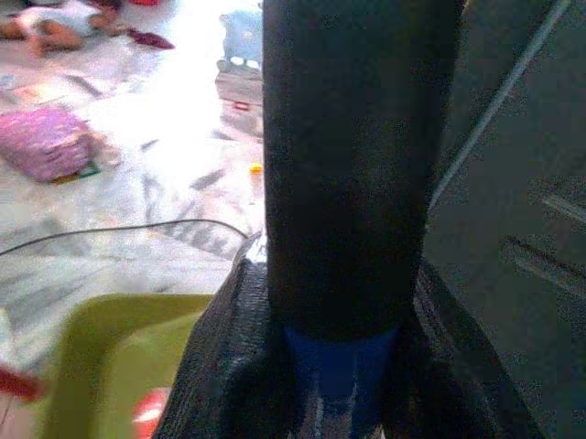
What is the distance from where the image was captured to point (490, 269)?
2.039ft

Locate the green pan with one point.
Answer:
(100, 367)

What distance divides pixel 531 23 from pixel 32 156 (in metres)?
1.172

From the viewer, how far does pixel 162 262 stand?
99.8 cm

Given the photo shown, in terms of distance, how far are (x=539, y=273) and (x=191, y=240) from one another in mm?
839

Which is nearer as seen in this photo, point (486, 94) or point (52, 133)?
point (486, 94)

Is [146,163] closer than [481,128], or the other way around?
[481,128]

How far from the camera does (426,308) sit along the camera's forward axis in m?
0.064

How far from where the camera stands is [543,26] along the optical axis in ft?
1.388

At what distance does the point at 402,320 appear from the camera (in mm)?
62

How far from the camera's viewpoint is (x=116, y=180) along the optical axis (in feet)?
3.874

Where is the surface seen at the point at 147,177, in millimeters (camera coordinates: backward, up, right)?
(-1227, 123, -480)

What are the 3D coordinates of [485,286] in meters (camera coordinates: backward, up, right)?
(-0.644, -0.124, 0.332)

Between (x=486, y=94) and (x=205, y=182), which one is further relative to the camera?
(x=205, y=182)

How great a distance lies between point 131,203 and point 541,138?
1036 millimetres

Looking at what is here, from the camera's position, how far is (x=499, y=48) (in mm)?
434

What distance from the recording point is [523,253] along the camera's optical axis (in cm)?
57.7

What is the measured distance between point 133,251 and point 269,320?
1.033 meters
